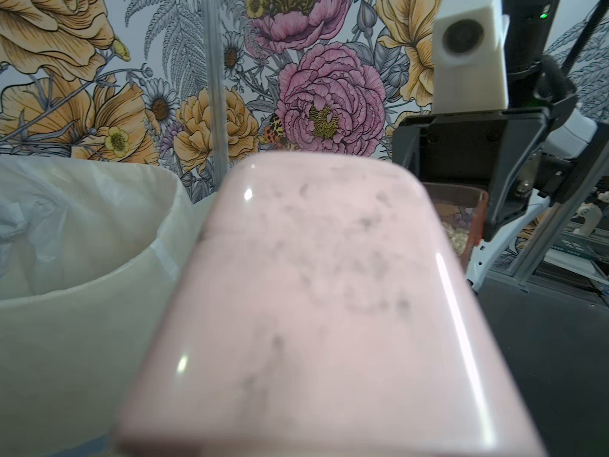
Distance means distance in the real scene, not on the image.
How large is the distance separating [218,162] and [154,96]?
0.313 metres

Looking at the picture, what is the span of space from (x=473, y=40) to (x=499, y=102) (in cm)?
4.8

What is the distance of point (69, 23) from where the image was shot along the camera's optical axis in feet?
1.542

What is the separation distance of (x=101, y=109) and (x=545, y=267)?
1271 mm

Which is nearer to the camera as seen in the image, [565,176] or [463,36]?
[463,36]

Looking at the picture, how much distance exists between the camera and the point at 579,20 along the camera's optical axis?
479 mm

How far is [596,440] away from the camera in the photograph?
425 mm

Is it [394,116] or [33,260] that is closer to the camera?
[33,260]

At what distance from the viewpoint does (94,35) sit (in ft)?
1.673

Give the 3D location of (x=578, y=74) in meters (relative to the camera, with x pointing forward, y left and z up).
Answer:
(0.519, -0.584, 0.307)

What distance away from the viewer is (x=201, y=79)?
790 millimetres

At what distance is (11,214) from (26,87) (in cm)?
26.6

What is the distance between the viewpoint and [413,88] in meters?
0.644

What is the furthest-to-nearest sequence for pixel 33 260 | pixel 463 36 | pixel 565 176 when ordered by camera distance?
1. pixel 565 176
2. pixel 33 260
3. pixel 463 36

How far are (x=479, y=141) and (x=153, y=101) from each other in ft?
2.456

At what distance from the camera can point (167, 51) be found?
0.661m

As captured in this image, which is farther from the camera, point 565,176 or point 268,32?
point 268,32

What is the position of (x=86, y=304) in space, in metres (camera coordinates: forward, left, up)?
(0.210, 0.172, -0.056)

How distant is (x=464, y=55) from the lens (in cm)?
15.6

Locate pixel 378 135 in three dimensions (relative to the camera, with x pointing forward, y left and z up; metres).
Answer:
(0.728, -0.214, 0.254)

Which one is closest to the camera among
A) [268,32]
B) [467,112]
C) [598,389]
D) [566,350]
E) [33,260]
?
[467,112]

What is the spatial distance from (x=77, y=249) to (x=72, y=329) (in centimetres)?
22.8

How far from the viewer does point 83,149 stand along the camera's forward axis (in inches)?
21.61
